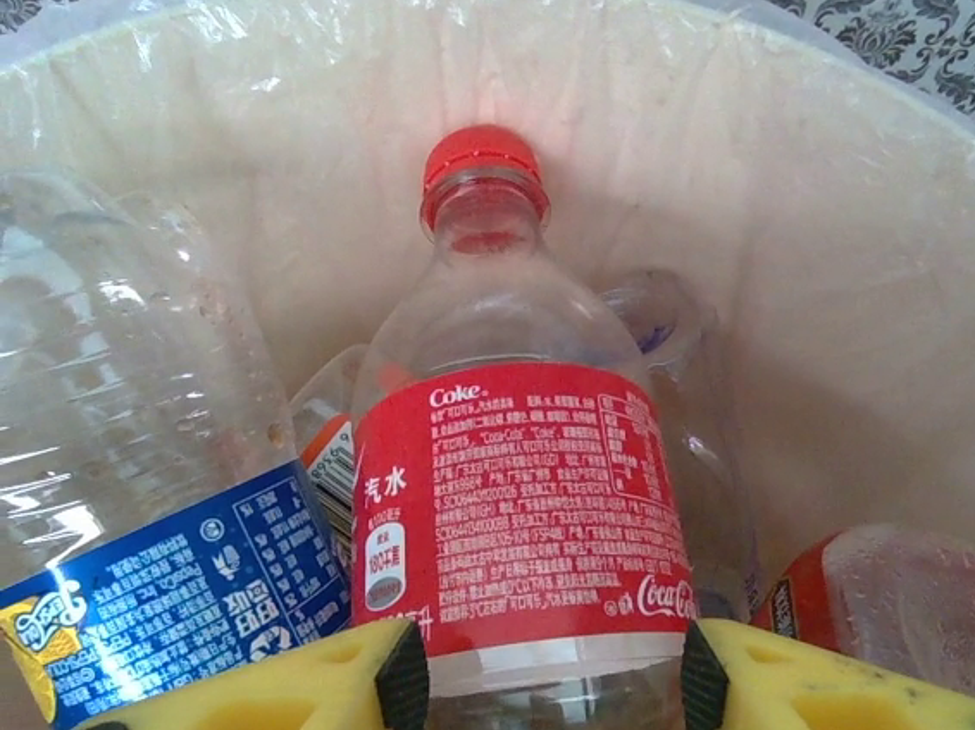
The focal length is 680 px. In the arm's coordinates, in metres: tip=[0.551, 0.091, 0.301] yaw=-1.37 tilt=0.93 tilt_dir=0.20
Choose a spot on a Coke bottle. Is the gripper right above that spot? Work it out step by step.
Coke bottle: pixel (517, 493)
Going straight down, the gripper lands at: (556, 652)
Error right in the picture ≈ -0.006 m
Error up in the picture ≈ 0.023 m
Picture right, in the arm's axes = (cos(yaw), sin(yaw)) = (cos(-1.37), sin(-1.37)) = (0.199, -0.980)
Picture up, in the arm's axes = (-sin(yaw), cos(yaw)) = (0.980, 0.199)
Move = error right × picture right + error up × picture up = -0.006 × (0.199, -0.980) + 0.023 × (0.980, 0.199) = (0.021, 0.010) m
New position = tip + move = (0.551, 0.091) + (0.021, 0.010) = (0.572, 0.101) m
Length of the move = √(0.021² + 0.010²) = 0.023 m
Lined up (within 0.02 m)? 0.023 ≥ 0.02, so no
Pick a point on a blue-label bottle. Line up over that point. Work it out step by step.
Blue-label bottle: pixel (174, 596)
Going straight down, the gripper lands at: (556, 652)
Error right in the picture ≈ -0.061 m
Error up in the picture ≈ 0.009 m
Picture right, in the arm's axes = (cos(yaw), sin(yaw)) = (cos(-1.37), sin(-1.37)) = (0.199, -0.980)
Picture up, in the arm's axes = (-sin(yaw), cos(yaw)) = (0.980, 0.199)
Move = error right × picture right + error up × picture up = -0.061 × (0.199, -0.980) + 0.009 × (0.980, 0.199) = (-0.003, 0.062) m
New position = tip + move = (0.551, 0.091) + (-0.003, 0.062) = (0.548, 0.153) m
Length of the move = √((-0.003)² + 0.062²) = 0.062 m
Lined up before moving (within 0.02 m)? 0.062 ≥ 0.02, so no
